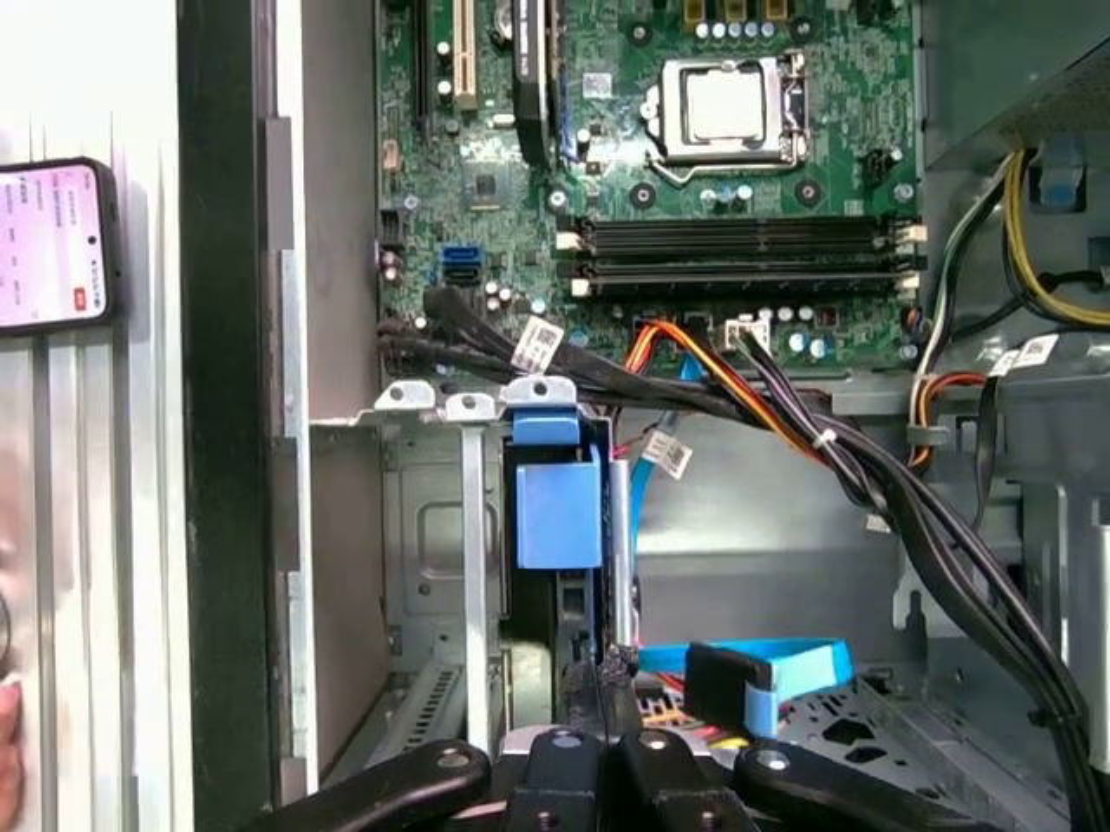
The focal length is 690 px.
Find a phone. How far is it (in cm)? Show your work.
Pixel: (54, 241)
Edge pixels: (60, 160), (60, 328)
Apparent size = 328 − 160 = 168 px
Real size ≈ 7.9 cm
Depth = focal length × real size / apparent size = 690 × 7.9 / 168 = 32.4 cm
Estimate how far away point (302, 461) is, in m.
0.164
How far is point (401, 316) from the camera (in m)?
0.311
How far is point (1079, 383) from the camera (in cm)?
21.1
